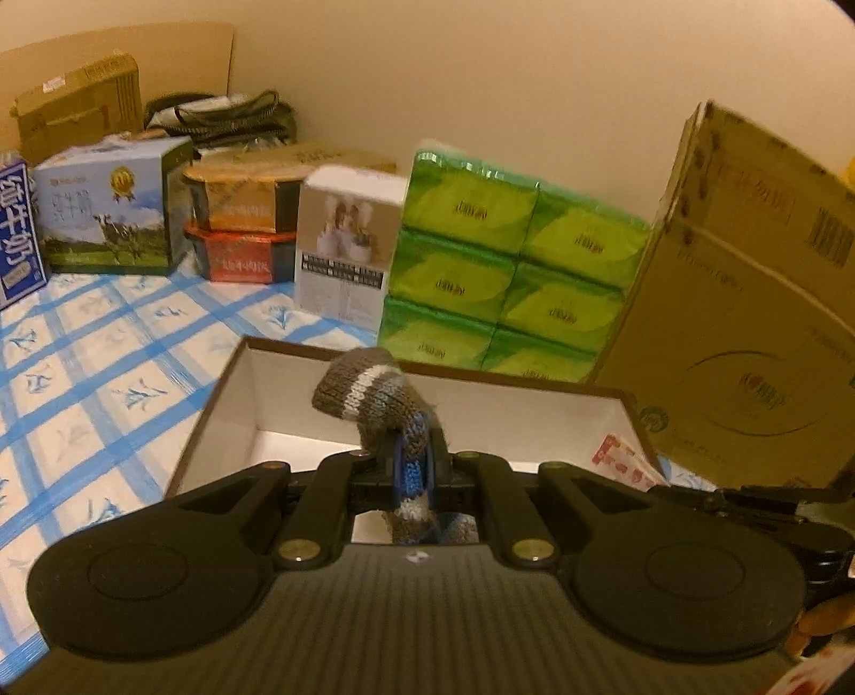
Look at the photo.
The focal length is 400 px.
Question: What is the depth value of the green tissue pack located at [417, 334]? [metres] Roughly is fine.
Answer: 0.47

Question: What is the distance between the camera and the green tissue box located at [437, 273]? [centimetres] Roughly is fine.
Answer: 43

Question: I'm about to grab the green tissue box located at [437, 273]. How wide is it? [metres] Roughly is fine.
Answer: 0.08

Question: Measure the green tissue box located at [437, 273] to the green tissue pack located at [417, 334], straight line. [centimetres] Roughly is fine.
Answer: 8

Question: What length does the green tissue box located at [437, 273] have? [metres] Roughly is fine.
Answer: 0.13

